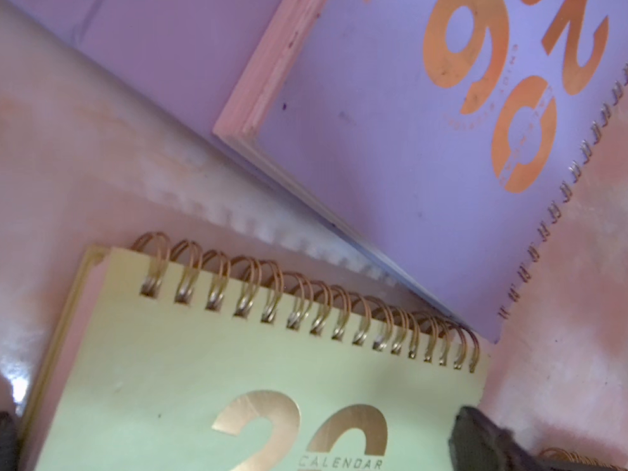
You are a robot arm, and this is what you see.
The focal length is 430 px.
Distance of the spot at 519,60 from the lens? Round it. 6 inches.
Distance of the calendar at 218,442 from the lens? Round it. 4 inches.
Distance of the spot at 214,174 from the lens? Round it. 4 inches.
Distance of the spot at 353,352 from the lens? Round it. 5 inches.
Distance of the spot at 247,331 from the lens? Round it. 4 inches.
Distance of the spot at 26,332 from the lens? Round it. 3 inches.
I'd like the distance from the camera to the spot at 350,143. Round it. 4 inches.
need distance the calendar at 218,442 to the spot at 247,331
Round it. 1 inch.
